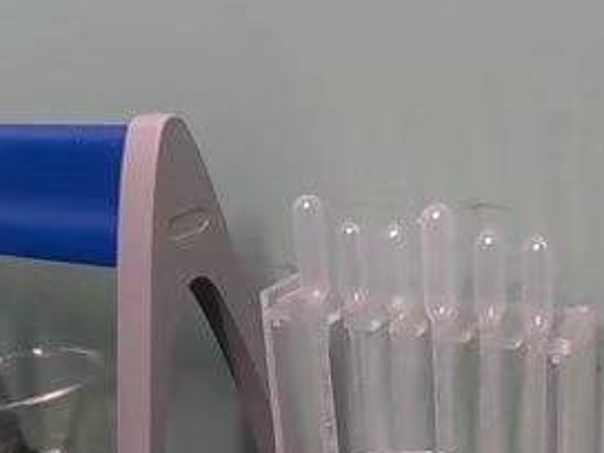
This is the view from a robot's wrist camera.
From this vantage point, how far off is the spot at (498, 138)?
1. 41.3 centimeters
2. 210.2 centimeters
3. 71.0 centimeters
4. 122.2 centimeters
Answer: 1. 41.3 centimeters
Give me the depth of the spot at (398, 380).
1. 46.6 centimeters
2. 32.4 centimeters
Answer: 1. 46.6 centimeters
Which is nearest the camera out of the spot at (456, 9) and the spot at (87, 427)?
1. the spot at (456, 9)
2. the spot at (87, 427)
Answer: 1. the spot at (456, 9)
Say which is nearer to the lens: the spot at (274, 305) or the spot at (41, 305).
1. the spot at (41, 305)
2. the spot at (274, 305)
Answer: 2. the spot at (274, 305)
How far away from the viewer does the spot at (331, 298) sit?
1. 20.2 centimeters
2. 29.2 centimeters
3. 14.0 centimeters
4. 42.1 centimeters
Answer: 4. 42.1 centimeters
